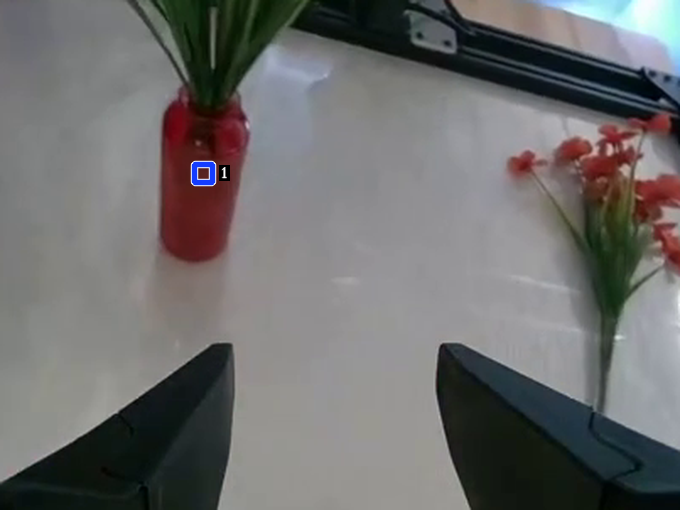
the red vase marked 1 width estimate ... 1.9 in.
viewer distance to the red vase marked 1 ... 12.7 in.
